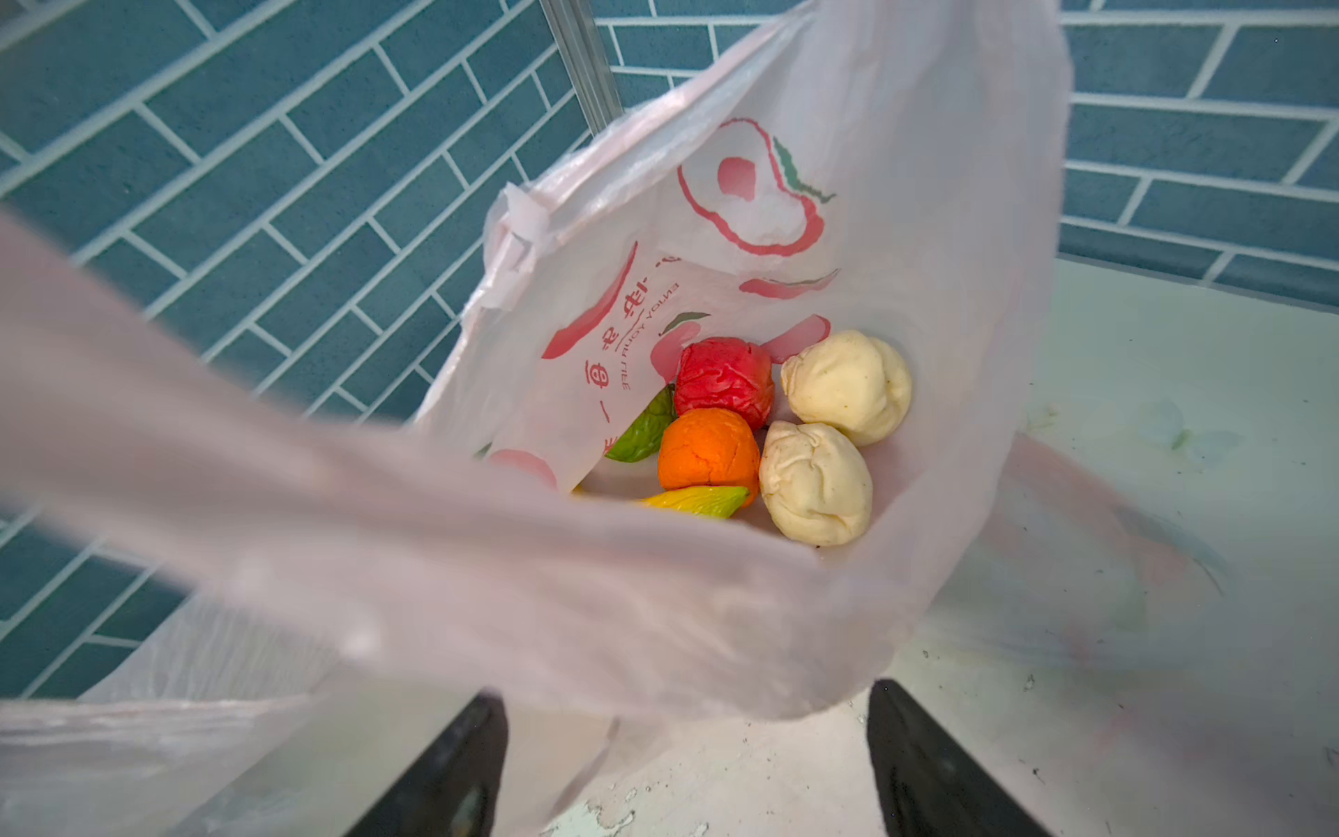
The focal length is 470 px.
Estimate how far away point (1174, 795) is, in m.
0.21
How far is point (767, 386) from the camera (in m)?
0.31
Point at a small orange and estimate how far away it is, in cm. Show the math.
Pixel: (708, 448)
Endpoints: (662, 443), (758, 461)
Apparent span = sqrt((758 - 662)^2 + (461 - 443)^2) = 98 px
True span: about 5.9 cm
Depth = focal length * true span / apparent span = 470 * 5.9 / 98 = 28.3 cm
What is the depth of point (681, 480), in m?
0.28
